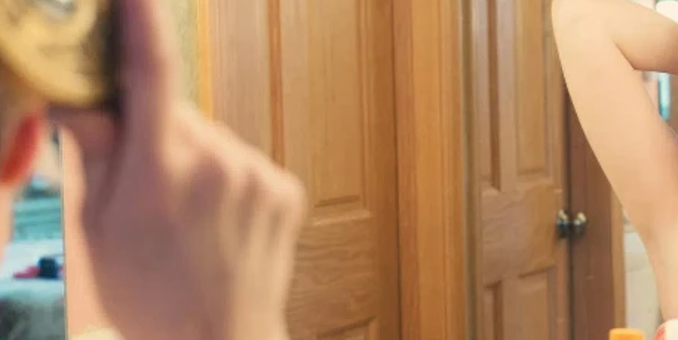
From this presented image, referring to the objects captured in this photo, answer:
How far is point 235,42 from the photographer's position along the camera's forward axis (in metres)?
2.04

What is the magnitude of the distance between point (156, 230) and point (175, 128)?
0.02 metres

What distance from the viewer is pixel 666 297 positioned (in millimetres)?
1353

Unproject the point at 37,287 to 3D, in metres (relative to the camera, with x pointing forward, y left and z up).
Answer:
(1.28, 0.28, -0.11)

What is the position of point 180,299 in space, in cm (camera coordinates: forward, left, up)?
(30, 4, -3)

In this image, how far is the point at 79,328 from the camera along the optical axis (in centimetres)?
148

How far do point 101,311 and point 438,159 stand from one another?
2206mm

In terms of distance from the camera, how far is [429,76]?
8.19 feet

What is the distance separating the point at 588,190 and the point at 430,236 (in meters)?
0.31

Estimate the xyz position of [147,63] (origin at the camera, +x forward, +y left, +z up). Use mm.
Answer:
(292, 41, 23)

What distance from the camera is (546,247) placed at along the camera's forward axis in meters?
2.61

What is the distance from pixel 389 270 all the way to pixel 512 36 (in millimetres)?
493

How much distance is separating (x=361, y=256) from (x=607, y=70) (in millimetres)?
1165

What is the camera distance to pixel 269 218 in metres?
0.32

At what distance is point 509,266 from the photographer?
2601mm

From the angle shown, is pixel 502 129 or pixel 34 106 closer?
pixel 34 106

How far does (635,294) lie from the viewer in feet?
7.40

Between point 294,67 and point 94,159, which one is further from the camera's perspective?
point 294,67

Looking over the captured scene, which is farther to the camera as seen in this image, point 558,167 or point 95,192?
point 558,167

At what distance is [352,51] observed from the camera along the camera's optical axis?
2411 mm

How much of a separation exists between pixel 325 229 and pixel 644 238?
39.9 inches
